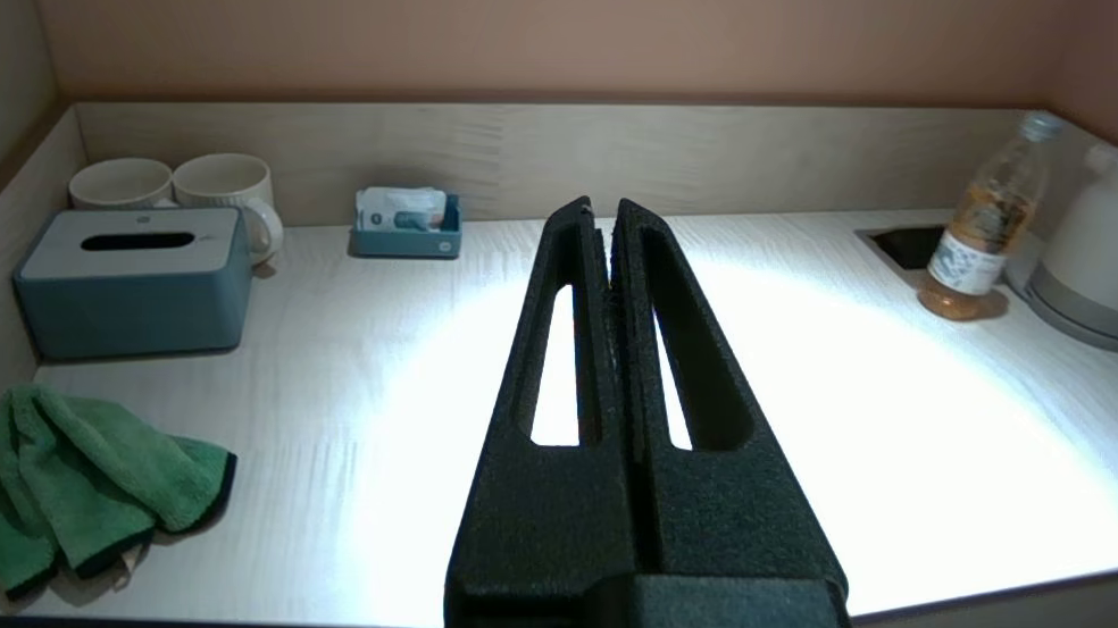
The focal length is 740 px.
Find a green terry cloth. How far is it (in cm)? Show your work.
Pixel: (93, 483)
Endpoints: (84, 577), (123, 406)
Size in the image = √((123 - 84)² + (577 - 406)²) = 175 px
Actual size ≈ 11.1 cm
Distance from the camera = focal length · actual size / size in the image = 740 · 11.1 / 175 = 46.9 cm
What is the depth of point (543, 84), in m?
0.827
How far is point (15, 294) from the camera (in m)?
0.581
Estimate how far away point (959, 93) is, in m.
0.979
